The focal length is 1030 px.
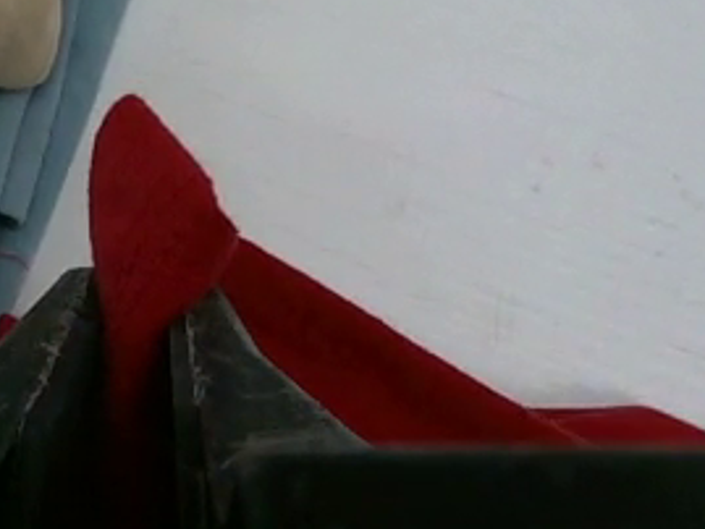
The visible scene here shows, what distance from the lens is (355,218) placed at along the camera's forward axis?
23.6 cm

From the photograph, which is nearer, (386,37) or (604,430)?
(604,430)

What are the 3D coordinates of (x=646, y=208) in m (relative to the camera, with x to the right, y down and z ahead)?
(0.064, -0.013, 0.243)

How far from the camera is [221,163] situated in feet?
0.782

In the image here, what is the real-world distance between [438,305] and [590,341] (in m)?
0.032

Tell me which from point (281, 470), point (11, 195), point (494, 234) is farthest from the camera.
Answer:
point (494, 234)

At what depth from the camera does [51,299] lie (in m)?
0.125

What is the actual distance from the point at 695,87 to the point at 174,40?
12.5 centimetres

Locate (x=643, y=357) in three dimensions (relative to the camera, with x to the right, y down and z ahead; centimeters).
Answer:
(5.9, 1.9, 22.9)

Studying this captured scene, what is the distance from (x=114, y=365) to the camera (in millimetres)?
126

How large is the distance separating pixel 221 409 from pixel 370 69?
171 millimetres

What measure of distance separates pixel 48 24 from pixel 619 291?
0.440ft

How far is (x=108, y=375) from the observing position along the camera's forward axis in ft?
0.414

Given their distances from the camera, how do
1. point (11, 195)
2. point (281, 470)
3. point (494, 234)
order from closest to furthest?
point (281, 470) < point (11, 195) < point (494, 234)

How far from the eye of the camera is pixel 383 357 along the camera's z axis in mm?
214

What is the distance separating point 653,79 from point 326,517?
240 mm

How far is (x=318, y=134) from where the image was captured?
0.244 m

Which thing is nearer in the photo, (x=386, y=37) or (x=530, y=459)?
(x=530, y=459)

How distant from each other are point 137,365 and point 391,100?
5.41 inches

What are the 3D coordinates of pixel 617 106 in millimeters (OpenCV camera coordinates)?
(61, -38, 254)

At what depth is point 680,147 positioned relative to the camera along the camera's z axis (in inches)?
9.85

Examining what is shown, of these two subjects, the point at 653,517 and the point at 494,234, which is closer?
the point at 653,517

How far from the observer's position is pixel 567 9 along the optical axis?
10.36 inches
